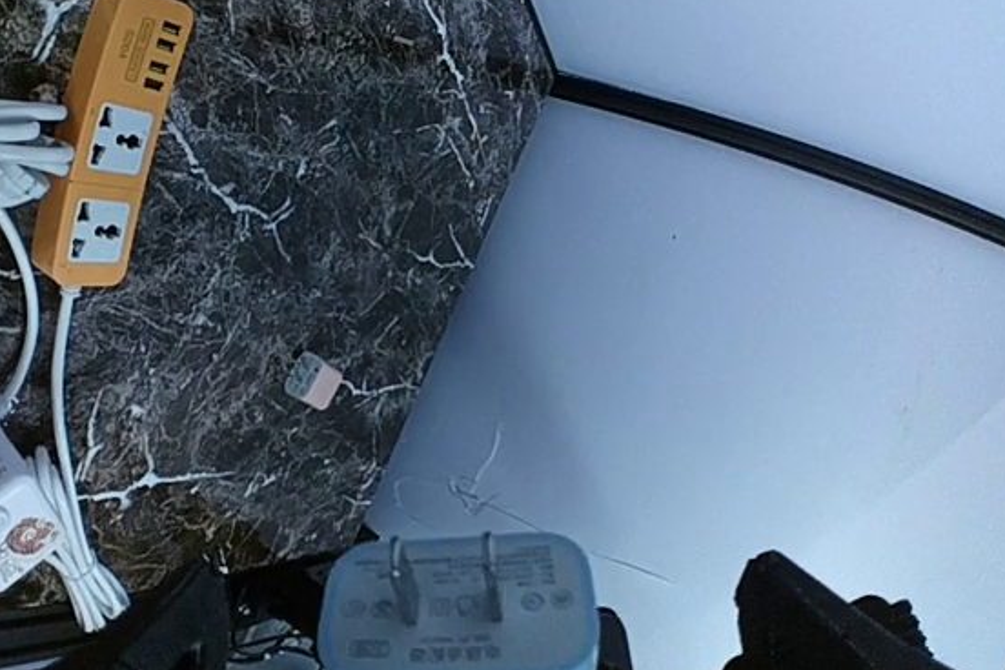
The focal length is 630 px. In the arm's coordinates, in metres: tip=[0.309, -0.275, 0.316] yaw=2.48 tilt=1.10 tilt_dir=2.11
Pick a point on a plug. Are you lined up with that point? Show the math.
Plug: at (457, 623)
Spot straight below the gripper: left of the picture
Error right in the picture ≈ -0.008 m (measured in the arm's xy plane; from this camera angle, the point appears right of the landing spot)
Error up in the picture ≈ 0.010 m
Picture right, in the arm's axes = (cos(yaw), sin(yaw)) = (cos(2.48), sin(2.48)) = (-0.789, 0.614)
Picture up, in the arm's axes = (-sin(yaw), cos(yaw)) = (-0.614, -0.789)
Move = error right × picture right + error up × picture up = -0.008 × (-0.789, 0.614) + 0.010 × (-0.614, -0.789) = (0.000, -0.013) m
Target = tip + move = (0.309, -0.275) + (0.000, -0.013) = (0.309, -0.288) m
Length of the move = √(0.000² + (-0.013)²) = 0.013 m
Lined up (within 0.02 m)? 0.013 < 0.02, so yes
